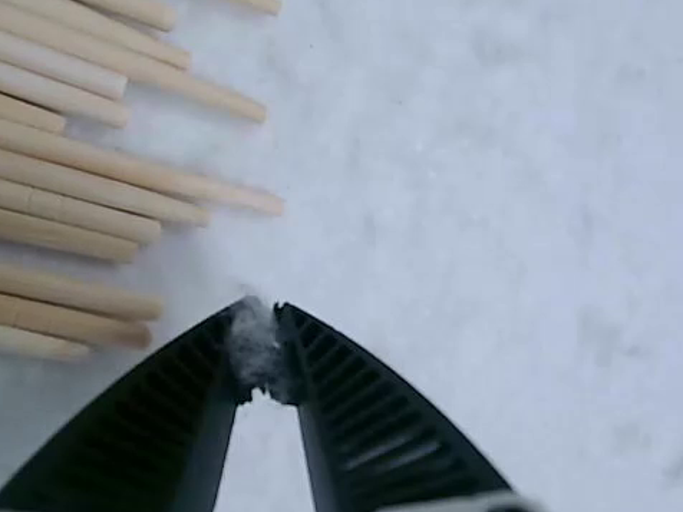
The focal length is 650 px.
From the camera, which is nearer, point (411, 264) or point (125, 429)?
point (125, 429)

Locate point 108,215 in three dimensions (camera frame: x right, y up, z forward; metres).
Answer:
(-0.048, 0.008, 0.132)

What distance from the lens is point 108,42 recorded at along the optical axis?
0.441 ft

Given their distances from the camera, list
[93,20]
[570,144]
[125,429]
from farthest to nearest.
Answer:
1. [570,144]
2. [93,20]
3. [125,429]

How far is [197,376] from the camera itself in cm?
10.9

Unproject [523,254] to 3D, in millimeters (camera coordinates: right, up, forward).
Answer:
(49, 0, 176)

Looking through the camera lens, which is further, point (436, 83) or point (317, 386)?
point (436, 83)

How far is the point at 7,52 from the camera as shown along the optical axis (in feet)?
0.413

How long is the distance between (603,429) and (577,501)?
0.068ft

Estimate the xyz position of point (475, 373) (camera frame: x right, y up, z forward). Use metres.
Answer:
(0.034, -0.030, 0.169)

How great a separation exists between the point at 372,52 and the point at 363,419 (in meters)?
0.099

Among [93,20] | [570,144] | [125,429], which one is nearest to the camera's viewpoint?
[125,429]

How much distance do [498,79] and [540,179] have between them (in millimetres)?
30

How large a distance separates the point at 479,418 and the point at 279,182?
3.12 inches

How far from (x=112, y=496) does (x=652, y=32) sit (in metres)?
0.195

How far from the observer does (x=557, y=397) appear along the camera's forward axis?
0.178 meters

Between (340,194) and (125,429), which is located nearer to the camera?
(125,429)

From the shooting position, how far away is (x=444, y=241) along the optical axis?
0.167m

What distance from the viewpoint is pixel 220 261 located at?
144 mm

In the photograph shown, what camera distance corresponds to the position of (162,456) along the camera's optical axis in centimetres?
9.3

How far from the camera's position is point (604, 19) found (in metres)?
0.192

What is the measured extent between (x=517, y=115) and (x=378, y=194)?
48 millimetres

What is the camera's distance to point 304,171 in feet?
0.503
